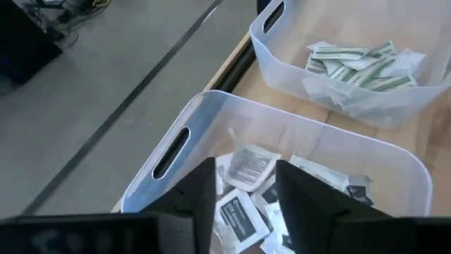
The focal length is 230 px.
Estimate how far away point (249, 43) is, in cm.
34.1
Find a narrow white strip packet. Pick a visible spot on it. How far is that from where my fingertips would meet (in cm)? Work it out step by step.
Where the fingertips would meet: at (248, 169), depth: about 11.0 cm
Narrow white strip packet: at (252, 163), depth: about 25.0 cm
Forward = object depth - fingertip depth = 25.0 - 11.0 = 14.0 cm
Right of the fingertips: about 1.7 cm
Down from the fingertips: about 1.8 cm
Total distance = sqrt(forward^2 + right^2 + down^2) = sqrt(14.0^2 + 1.7^2 + 1.8^2) = 14.2 cm
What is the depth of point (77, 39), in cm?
208.3
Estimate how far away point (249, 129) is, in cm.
28.5
